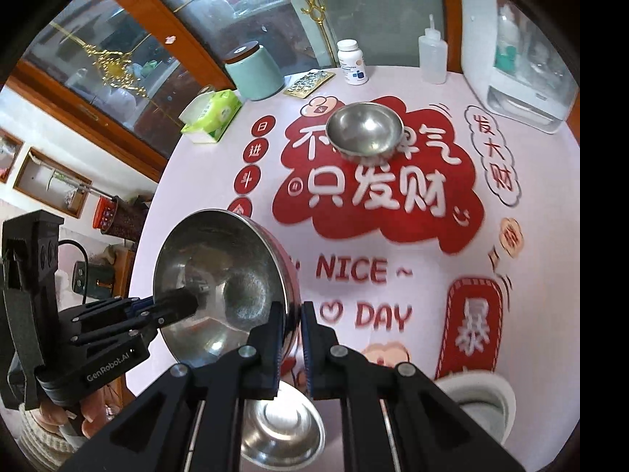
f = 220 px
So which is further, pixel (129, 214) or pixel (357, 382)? Pixel (129, 214).
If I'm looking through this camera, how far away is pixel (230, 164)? It's about 41.1 cm away.
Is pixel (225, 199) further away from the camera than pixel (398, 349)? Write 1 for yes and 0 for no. 1
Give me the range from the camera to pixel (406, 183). It's about 27.6 cm away.
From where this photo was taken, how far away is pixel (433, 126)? About 27.8 cm.
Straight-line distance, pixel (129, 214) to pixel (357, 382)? About 149.4 cm, straight-line.
